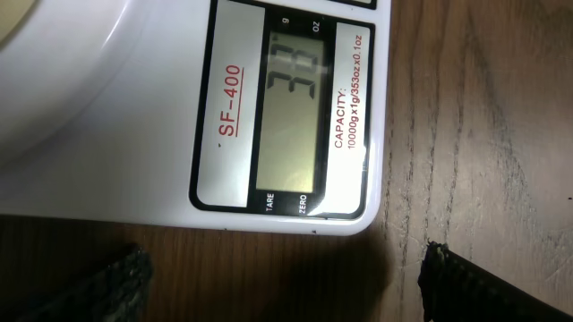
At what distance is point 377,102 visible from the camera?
102 mm

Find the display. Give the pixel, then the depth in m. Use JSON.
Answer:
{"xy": [294, 116], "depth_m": 0.096}

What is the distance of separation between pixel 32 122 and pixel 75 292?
1.74 inches

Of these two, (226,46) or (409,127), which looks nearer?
(226,46)

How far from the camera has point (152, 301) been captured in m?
0.104

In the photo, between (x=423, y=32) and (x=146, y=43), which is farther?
(x=423, y=32)

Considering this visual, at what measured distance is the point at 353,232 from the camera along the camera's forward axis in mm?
98

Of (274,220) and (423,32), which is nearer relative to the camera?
(274,220)

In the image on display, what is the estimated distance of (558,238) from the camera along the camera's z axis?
0.391 ft

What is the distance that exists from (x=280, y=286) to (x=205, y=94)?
74 mm

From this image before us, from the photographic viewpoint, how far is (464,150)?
0.119m

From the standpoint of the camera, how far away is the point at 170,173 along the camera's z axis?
0.286 ft

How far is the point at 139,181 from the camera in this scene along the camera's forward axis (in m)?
0.086

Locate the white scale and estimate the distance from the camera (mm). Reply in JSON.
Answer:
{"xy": [106, 106], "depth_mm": 85}

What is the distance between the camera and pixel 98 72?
79 millimetres

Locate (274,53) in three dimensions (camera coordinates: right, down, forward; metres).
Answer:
(-0.005, -0.036, 0.096)

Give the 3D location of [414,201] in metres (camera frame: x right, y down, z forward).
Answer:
(0.050, 0.016, 0.115)

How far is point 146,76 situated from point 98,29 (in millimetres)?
17

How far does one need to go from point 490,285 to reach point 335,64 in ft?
0.253
